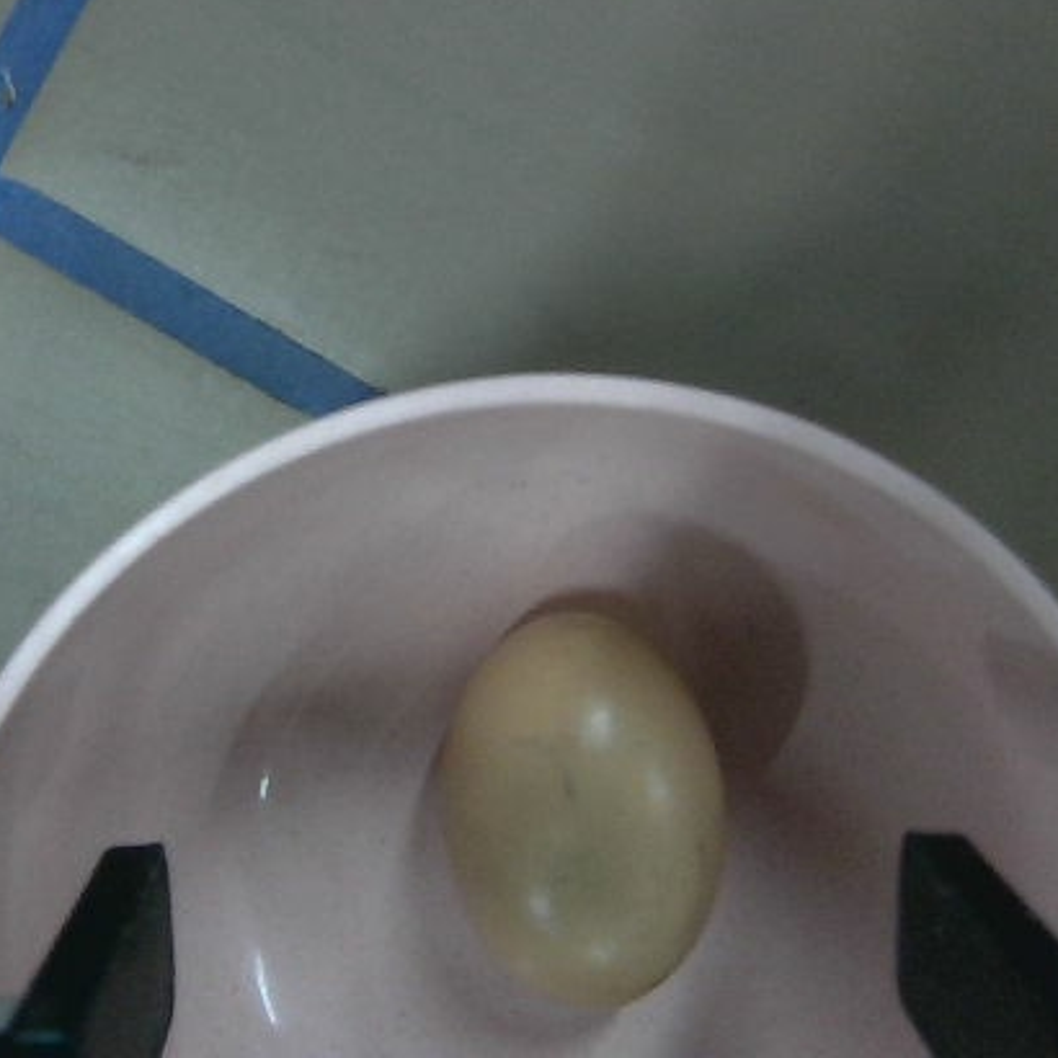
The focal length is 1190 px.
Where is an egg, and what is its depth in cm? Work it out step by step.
Location: (576, 762)
Endpoints: (539, 618), (628, 1002)
Size in pixels = √((628 - 539)² + (1002 - 618)²) = 394 px
True size ≈ 5.6 cm
Depth = focal length × true size / size in pixels = 1190 × 5.6 / 394 = 16.9 cm
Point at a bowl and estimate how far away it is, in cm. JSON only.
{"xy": [233, 695], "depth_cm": 18.9}
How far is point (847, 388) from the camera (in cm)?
20.4
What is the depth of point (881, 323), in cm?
20.3
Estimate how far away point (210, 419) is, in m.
0.20
